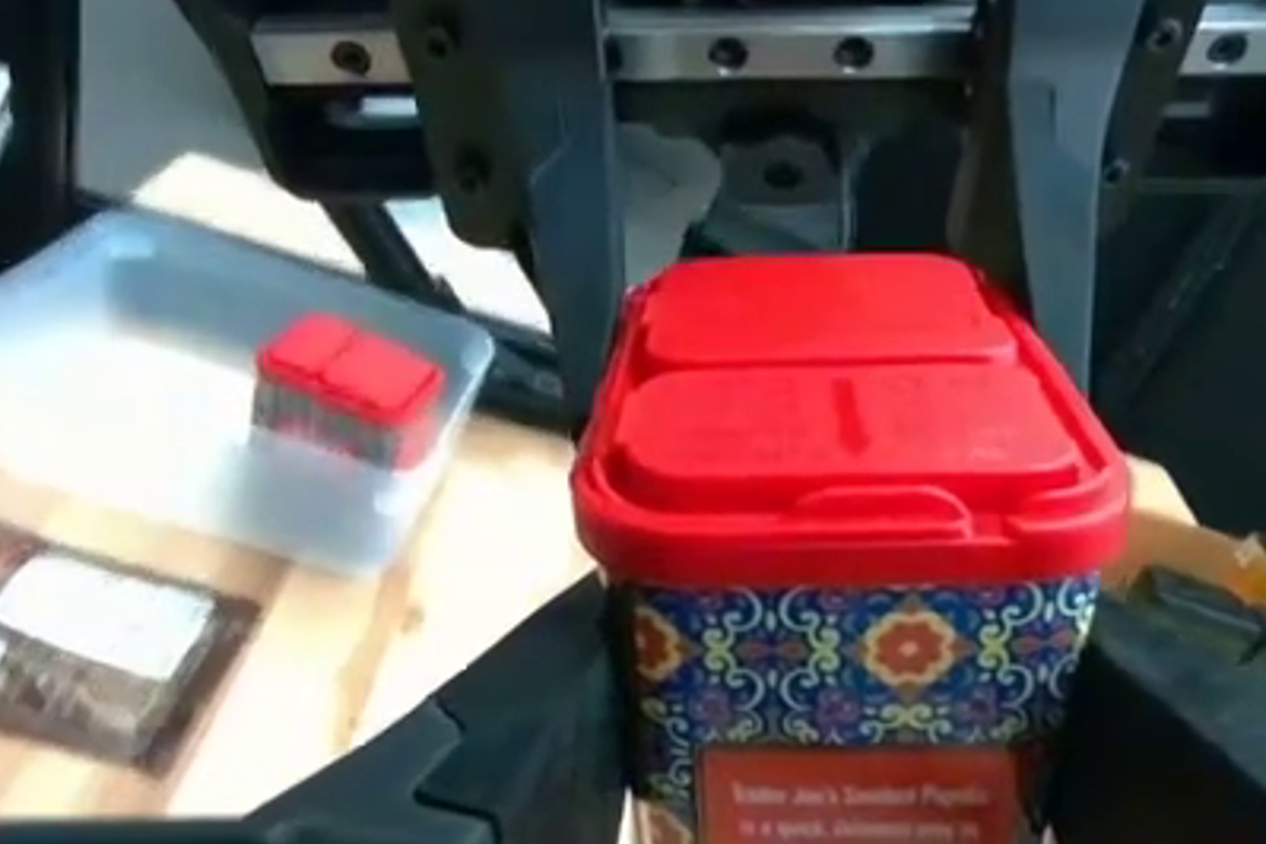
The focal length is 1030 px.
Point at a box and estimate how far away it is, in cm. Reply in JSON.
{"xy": [851, 477], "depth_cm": 8.3}
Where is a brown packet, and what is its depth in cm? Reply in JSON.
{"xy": [61, 645], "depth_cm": 35.3}
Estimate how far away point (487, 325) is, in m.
0.591
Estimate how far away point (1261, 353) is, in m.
1.214
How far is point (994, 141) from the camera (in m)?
0.145
